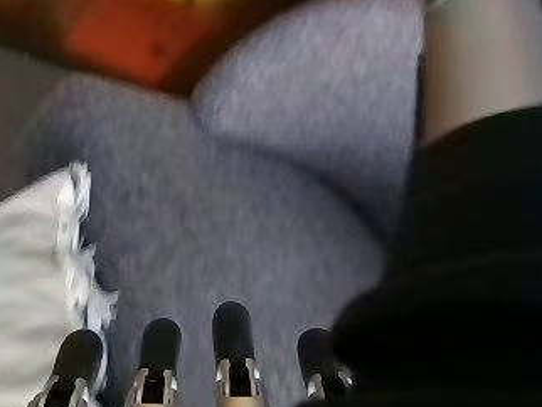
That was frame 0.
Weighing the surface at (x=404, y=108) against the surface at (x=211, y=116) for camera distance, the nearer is the surface at (x=211, y=116).
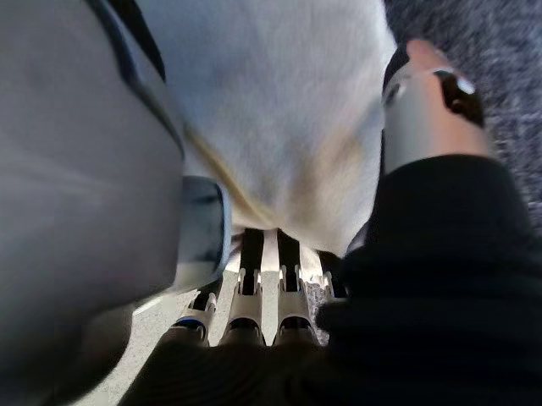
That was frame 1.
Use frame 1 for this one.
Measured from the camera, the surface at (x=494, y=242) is 4.5 centimeters away.
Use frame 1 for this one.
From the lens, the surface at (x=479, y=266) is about 4.6 centimeters away.
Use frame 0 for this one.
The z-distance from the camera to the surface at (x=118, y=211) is 49.2 centimeters.
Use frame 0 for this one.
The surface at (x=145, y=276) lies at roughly 47.1 centimeters from the camera.
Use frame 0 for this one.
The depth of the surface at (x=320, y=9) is 65.7 centimeters.
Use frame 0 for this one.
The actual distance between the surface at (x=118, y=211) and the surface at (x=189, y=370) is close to 16.7 centimeters.
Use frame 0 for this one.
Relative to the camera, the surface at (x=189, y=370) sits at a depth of 44.9 centimeters.
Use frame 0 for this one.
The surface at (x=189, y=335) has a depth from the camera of 46.4 centimeters.
